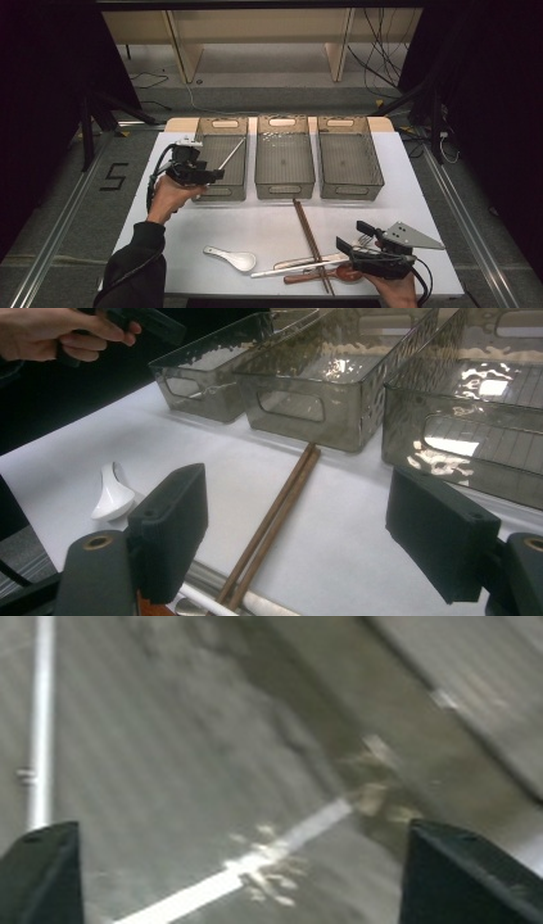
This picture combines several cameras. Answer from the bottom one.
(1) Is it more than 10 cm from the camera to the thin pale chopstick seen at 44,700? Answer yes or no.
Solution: Yes.
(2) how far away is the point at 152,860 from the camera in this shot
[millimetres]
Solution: 215 mm.
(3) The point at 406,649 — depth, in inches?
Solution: 12.1 in.
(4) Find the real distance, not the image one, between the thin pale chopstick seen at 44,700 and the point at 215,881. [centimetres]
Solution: 10.6 cm.
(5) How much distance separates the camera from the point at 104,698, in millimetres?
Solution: 249 mm.
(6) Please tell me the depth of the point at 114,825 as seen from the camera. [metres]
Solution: 0.219 m.
